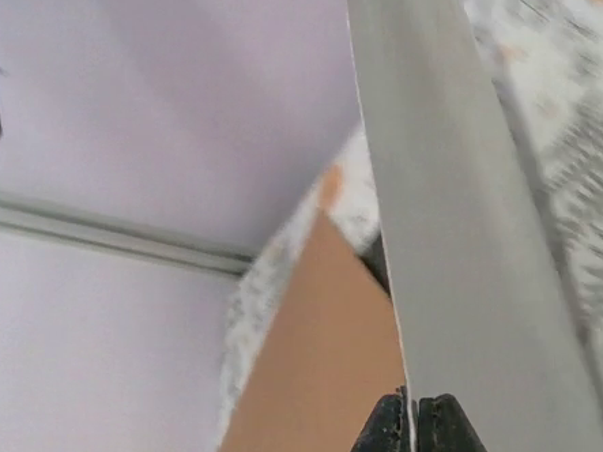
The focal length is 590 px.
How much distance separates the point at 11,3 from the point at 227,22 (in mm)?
158

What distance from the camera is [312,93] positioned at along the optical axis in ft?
1.78

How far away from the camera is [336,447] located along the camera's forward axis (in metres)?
0.40

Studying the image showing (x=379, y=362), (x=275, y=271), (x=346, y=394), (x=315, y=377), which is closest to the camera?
(x=379, y=362)

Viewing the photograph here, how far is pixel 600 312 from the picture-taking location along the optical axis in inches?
9.03

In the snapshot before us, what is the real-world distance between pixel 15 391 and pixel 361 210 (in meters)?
0.37

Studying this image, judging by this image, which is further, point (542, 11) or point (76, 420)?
point (76, 420)

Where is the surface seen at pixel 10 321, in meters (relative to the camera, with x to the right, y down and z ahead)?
(-0.274, 0.092, 0.623)

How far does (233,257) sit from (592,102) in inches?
21.25

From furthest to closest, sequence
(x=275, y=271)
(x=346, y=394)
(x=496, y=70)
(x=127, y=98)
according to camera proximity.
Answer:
1. (x=275, y=271)
2. (x=127, y=98)
3. (x=346, y=394)
4. (x=496, y=70)

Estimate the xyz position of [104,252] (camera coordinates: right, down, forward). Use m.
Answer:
(-0.215, 0.029, 0.705)

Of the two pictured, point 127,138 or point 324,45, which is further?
point 127,138

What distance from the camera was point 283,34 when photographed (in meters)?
0.49

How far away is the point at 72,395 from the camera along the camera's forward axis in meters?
0.61

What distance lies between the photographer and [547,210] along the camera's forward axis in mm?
272

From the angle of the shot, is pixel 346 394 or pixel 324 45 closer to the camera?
pixel 346 394

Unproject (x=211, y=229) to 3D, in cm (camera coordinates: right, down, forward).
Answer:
(-9.9, 0.4, 70.9)

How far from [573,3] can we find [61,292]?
566 mm

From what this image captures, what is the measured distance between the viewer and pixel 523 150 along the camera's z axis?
29.9 centimetres

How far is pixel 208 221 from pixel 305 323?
24.6cm

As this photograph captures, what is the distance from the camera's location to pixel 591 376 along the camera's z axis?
22.7 centimetres

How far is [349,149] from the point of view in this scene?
1.659 ft

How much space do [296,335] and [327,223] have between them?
96 mm
